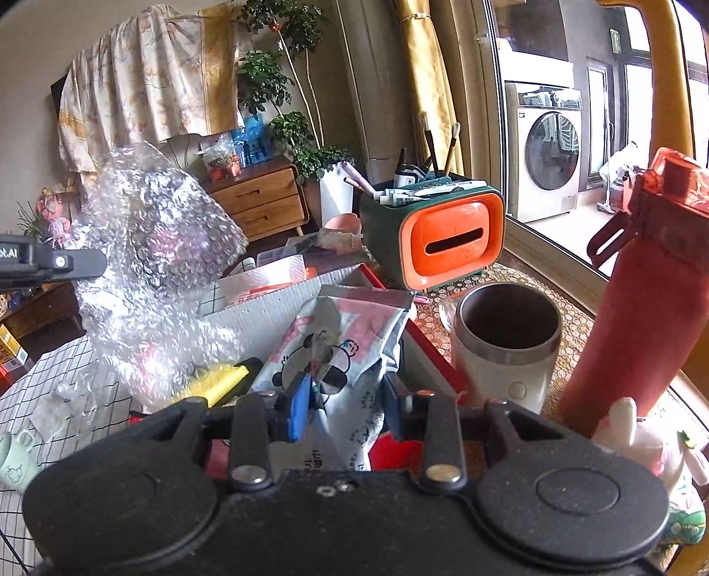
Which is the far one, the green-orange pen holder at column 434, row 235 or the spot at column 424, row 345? The green-orange pen holder.
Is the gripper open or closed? The gripper is open, with its fingers apart around a printed packet.
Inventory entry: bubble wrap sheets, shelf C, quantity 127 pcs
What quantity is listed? 127 pcs
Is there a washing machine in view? Yes, behind the glass.
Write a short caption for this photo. Gripper over a cluttered table at home
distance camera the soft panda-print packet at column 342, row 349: Approximately 143 mm.
